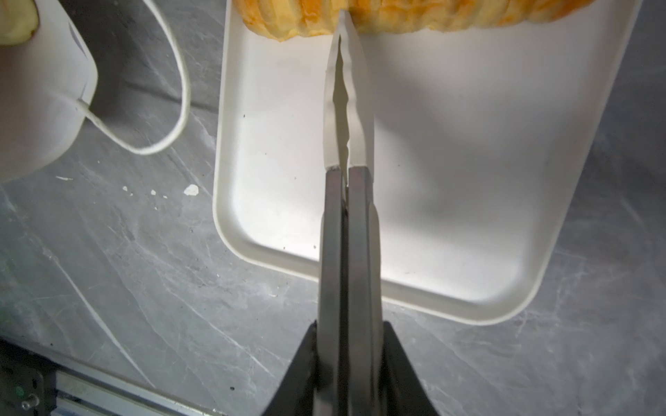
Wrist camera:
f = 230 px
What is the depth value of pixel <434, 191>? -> 0.154 m
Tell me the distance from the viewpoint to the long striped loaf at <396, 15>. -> 0.124 m
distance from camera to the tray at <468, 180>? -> 0.149 m
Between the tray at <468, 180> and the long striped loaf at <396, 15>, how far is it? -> 0.099 m
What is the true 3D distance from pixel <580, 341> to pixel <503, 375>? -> 0.055 m
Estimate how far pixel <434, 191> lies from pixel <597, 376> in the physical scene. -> 0.163 m
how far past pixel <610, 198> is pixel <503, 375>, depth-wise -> 0.027 m
